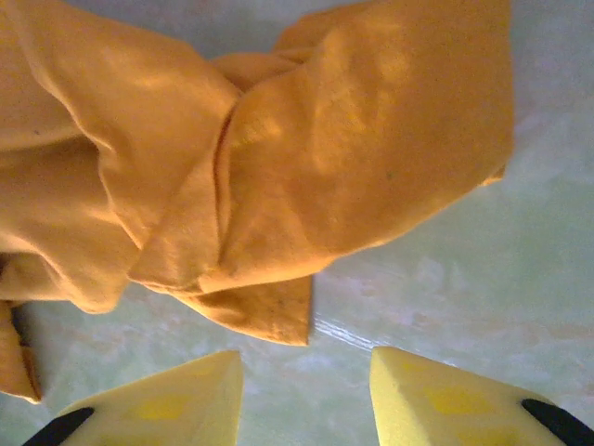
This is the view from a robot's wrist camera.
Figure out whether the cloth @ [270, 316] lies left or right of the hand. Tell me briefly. Aligning the TCP with the cloth @ [270, 316] requires a shift to the left.
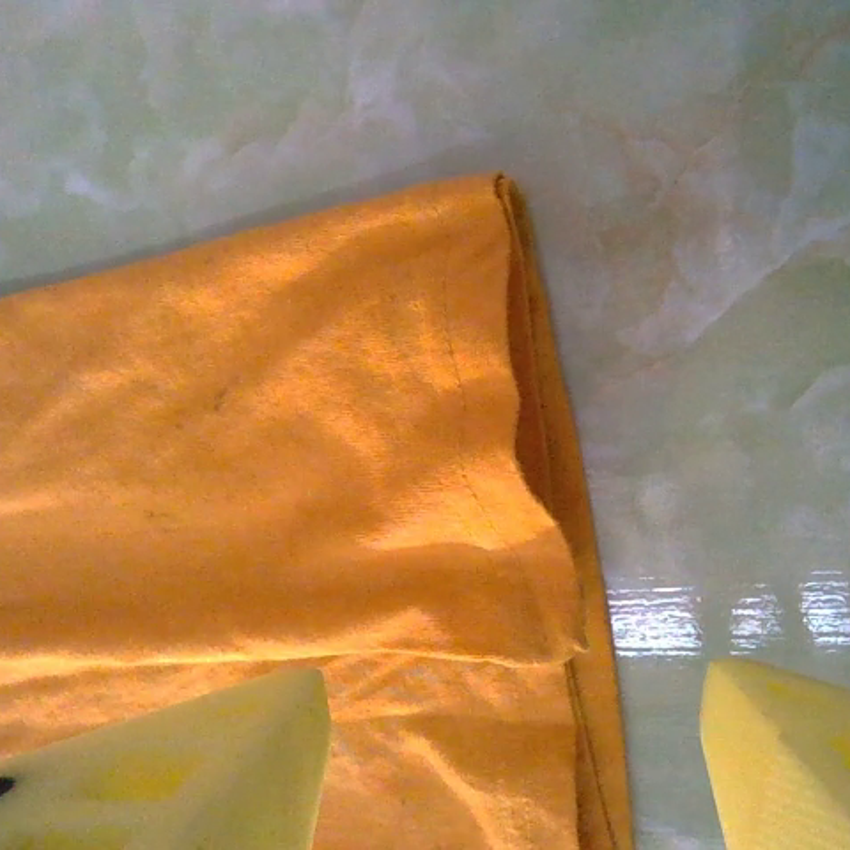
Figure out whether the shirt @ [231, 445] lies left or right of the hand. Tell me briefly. Aligning the TCP with the shirt @ [231, 445] requires a shift to the left.
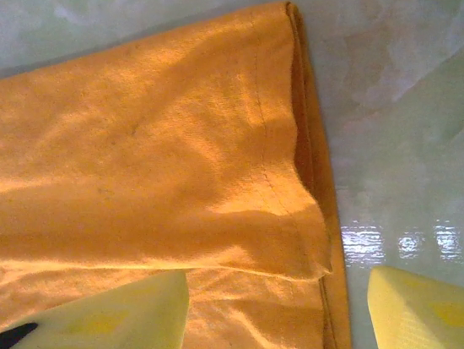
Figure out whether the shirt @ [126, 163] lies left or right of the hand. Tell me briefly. Aligning the TCP with the shirt @ [126, 163] requires a shift to the left.
